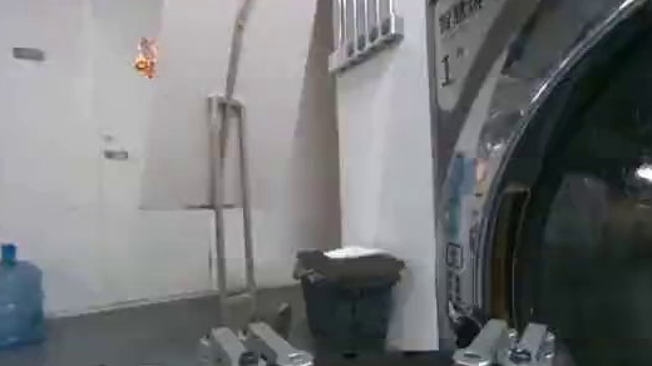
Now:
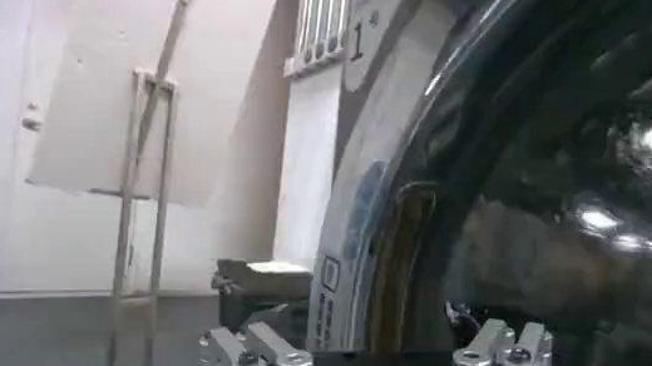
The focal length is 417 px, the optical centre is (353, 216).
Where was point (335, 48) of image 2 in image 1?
[376, 37]
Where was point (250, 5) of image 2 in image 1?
[295, 14]
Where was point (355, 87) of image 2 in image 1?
[450, 106]
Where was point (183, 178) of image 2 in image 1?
[259, 184]
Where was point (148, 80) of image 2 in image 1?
[220, 102]
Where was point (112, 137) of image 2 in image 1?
[197, 157]
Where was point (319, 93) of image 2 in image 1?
[364, 82]
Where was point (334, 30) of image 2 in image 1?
[372, 20]
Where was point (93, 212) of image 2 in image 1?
[173, 224]
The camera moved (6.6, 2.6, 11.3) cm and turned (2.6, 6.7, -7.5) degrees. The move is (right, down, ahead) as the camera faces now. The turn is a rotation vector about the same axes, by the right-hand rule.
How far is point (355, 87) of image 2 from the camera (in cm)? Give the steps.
In image 1: (450, 106)
Lens distortion: small
Corrected for the turn = (450, 106) rotated by (-2.6, -6.7, 7.5) degrees = (411, 138)
Shift in x = 411 − 355 = 56 px
Pixels from centre = 411 − 353 = 58 px
Depth = (focal length × move right − pixels from centre × move ahead) ÷ shift = (417 × 6.6 − 58 × 11.3) ÷ 56 = (2752.2 − 655.4) ÷ 56 = 2096.8 ÷ 56 = 37.4 cm
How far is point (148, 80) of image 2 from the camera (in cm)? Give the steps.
In image 1: (220, 102)
Lens distortion: small
Corrected for the turn = (220, 102) rotated by (-2.6, -6.7, 7.5) degrees = (182, 98)
Shift in x = 182 − 148 = 34 px
Pixels from centre = 182 − 353 = -171 px
Depth = (focal length × move right − pixels from centre × move ahead) ÷ shift = (417 × 6.6 − (-171) × 11.3) ÷ 34 = (2752.2 − (-1932.3)) ÷ 34 = 4684.5 ÷ 34 = 137.8 cm
